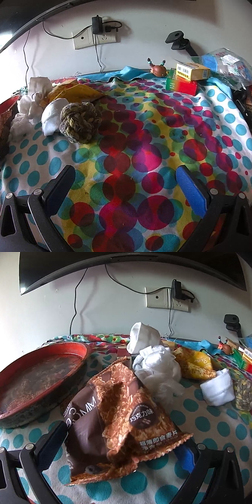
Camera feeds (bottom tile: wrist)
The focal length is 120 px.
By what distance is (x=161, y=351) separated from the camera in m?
0.163

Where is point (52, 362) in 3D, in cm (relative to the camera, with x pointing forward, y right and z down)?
(30.0, -21.4, -5.0)

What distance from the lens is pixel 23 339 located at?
1.594 feet

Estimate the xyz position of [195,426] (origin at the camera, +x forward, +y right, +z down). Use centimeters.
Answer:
(12.3, 8.9, 5.9)

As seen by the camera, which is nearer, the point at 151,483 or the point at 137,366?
the point at 151,483

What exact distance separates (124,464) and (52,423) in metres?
0.119

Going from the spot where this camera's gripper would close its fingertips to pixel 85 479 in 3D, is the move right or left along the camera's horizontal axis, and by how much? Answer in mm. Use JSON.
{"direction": "left", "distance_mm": 19}

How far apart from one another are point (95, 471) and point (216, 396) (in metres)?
0.171

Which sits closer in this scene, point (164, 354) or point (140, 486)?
point (140, 486)

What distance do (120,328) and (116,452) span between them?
1.493 feet

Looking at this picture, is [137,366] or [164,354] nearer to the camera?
[164,354]

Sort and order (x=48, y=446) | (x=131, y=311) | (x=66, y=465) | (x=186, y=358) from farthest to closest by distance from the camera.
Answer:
1. (x=131, y=311)
2. (x=186, y=358)
3. (x=66, y=465)
4. (x=48, y=446)

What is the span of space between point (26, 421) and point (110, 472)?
14.4 centimetres

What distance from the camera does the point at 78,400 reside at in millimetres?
110

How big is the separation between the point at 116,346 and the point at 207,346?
301 mm

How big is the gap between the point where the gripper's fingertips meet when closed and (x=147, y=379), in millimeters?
61

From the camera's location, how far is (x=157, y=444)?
70 millimetres

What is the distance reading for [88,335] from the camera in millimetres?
401

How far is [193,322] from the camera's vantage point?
0.393 meters

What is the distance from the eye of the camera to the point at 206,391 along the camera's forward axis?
146 mm

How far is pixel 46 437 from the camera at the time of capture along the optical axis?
0.224ft

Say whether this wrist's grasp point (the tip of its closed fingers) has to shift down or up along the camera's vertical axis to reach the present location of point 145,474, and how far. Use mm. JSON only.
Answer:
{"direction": "down", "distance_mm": 45}

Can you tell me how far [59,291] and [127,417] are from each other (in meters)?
0.566

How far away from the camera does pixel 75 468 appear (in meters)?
0.071

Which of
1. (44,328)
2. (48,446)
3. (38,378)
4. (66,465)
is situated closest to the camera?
(48,446)

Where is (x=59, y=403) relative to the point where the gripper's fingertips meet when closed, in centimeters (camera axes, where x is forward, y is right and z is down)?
(3.5, -9.0, -0.5)

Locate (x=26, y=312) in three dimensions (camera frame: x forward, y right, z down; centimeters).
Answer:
(39.3, -51.2, -36.7)
